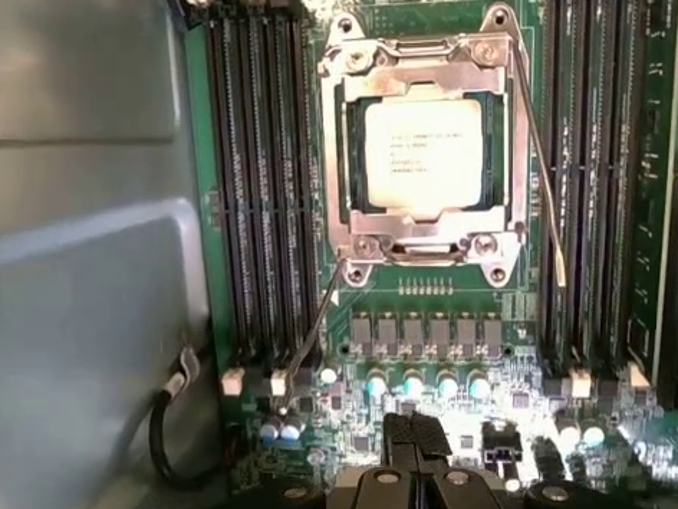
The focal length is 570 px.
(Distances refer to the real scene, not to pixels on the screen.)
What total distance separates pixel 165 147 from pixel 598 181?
0.525 feet

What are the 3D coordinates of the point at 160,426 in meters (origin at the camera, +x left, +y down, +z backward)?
(0.063, 0.061, -0.202)

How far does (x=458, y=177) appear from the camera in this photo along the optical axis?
20.7 cm

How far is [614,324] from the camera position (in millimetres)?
213

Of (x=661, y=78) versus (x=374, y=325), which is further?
(x=374, y=325)

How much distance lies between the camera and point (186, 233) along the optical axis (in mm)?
232

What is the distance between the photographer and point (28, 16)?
0.143 meters

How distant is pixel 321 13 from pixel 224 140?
2.35 inches

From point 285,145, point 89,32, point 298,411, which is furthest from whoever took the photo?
point 298,411

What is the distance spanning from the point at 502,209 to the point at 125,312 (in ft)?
0.446

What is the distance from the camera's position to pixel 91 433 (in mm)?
166

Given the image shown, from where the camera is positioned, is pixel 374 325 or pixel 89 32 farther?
pixel 374 325

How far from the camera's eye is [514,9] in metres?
0.200

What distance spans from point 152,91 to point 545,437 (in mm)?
204

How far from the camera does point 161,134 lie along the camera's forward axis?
0.210 meters

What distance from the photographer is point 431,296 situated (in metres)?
0.226

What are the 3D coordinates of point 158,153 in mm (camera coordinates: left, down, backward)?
(65, -36, -208)
